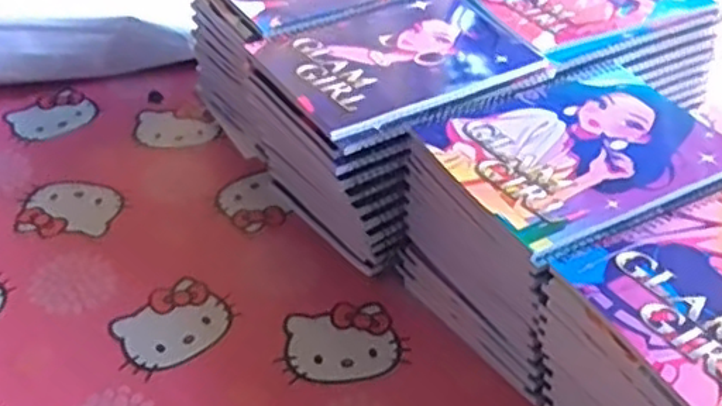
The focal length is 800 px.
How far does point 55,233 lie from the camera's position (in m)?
0.680

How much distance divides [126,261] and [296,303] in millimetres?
147

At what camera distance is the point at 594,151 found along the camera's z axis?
553 mm

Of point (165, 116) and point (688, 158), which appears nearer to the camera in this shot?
point (688, 158)

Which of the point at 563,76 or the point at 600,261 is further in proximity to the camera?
the point at 563,76

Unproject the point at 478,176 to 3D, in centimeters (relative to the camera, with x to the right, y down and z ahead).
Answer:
(7.9, -1.7, 52.9)

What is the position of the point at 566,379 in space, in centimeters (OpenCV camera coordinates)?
(13.3, 11.4, 50.1)

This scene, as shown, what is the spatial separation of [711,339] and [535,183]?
0.156 metres

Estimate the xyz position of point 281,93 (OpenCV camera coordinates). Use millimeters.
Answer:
(-60, -83, 624)

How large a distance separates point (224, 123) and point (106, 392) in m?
0.331

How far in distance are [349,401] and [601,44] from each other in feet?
1.204

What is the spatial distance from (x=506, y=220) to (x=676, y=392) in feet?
0.492

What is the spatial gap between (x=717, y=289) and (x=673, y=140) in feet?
0.490

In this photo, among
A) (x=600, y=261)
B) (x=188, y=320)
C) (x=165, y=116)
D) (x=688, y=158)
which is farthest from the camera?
(x=165, y=116)

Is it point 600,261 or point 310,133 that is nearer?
point 600,261

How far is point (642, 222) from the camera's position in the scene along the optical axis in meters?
0.493

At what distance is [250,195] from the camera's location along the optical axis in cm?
70.9

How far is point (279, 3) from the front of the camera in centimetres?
72.8

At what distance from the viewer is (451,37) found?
2.214 feet

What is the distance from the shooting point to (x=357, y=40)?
2.210 ft

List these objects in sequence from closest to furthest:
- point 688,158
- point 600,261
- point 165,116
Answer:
point 600,261 → point 688,158 → point 165,116

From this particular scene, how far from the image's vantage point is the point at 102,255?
2.168 ft

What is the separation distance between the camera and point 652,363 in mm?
407
